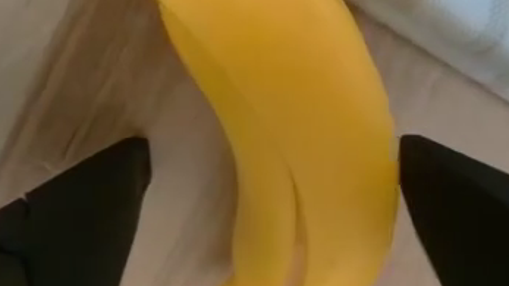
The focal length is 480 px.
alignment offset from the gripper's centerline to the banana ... Left 0.2 inches, up 1.4 inches
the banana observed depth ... 3.0 inches
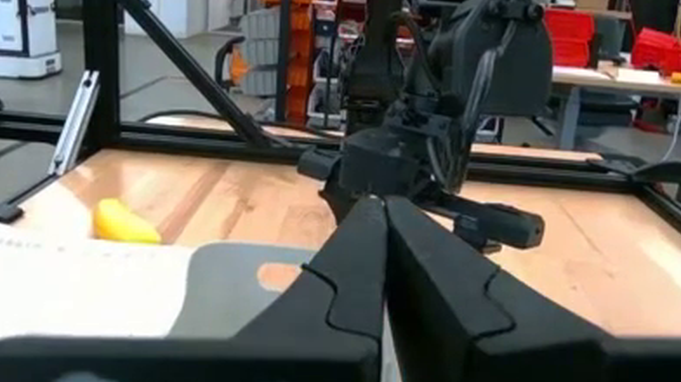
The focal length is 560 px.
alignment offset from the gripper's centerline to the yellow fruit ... Left 7.4 inches, down 7.8 inches
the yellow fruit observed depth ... 19.0 inches
